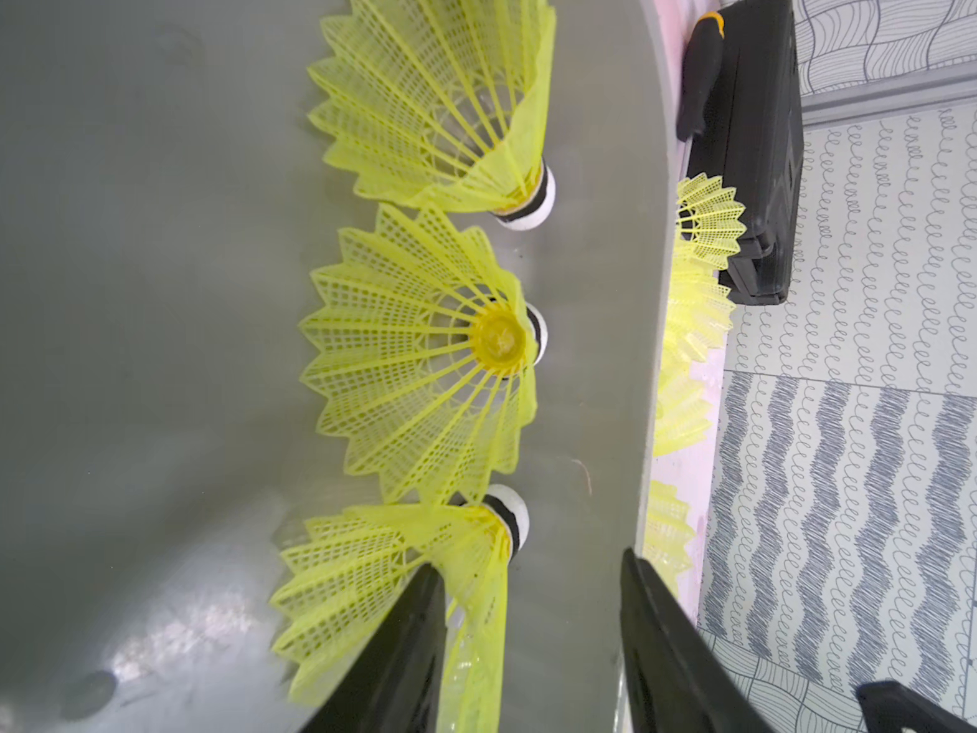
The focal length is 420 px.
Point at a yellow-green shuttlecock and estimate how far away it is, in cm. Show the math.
Location: (712, 227)
Endpoints: (708, 267), (713, 177)
Apparent size = √((713 - 708)² + (267 - 177)²) = 90 px
True size ≈ 5.6 cm
Depth = focal length × true size / apparent size = 420 × 5.6 / 90 = 26.1 cm
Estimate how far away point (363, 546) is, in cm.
11.7
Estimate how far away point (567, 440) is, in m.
0.159
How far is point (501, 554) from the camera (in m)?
0.133
